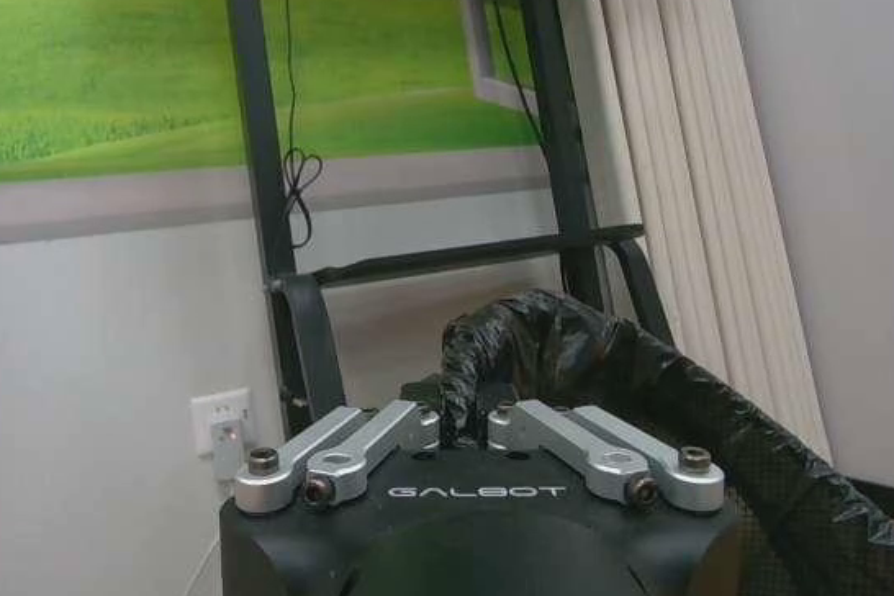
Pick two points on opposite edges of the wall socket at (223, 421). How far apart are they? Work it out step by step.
Real size ≈ 8.5 cm
Edges: (194, 428), (253, 415)
Apparent size = √((253 - 194)² + (428 - 415)²) = 60 px
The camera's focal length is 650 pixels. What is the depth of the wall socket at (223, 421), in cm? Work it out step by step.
Depth = focal length × real size / apparent size = 650 × 8.5 / 60 = 92.1 cm
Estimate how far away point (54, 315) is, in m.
0.881
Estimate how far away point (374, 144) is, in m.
1.096
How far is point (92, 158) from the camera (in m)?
0.921
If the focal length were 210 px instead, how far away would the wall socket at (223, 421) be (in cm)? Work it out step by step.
Depth = focal length × real size / apparent size = 210 × 8.5 / 60 = 29.8 cm
